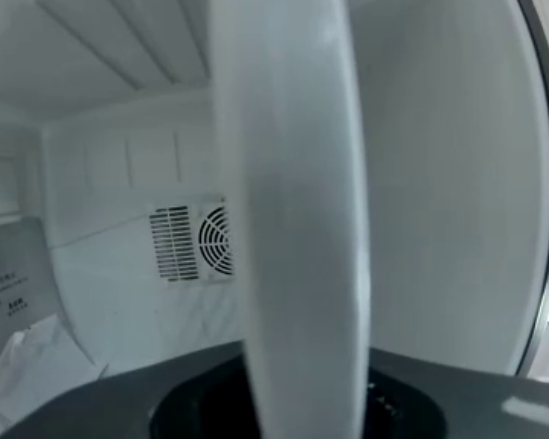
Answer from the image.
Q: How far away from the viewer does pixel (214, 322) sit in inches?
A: 9.4
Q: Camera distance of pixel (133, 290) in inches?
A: 8.9
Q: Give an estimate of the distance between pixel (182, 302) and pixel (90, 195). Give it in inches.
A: 5.9
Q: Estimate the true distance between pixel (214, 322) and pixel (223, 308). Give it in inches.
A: 0.8
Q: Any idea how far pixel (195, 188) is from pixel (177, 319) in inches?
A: 5.7
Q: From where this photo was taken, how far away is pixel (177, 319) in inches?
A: 9.2
